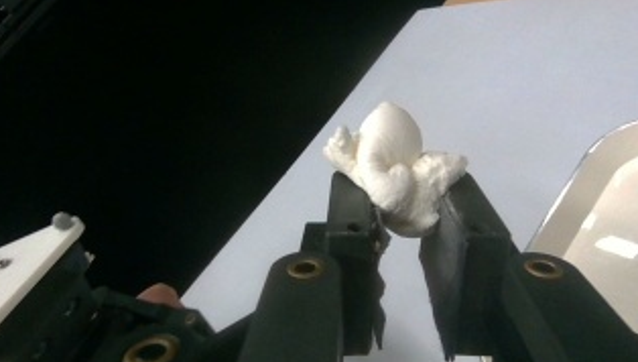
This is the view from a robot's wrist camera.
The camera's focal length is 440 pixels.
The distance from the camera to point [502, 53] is 14 inches.
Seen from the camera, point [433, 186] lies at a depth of 4 inches.
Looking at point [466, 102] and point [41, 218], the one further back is point [41, 218].
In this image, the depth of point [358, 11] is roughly 41 inches.
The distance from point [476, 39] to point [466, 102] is 3 inches.
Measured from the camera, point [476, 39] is 15 inches away.
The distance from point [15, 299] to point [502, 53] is 14 inches.
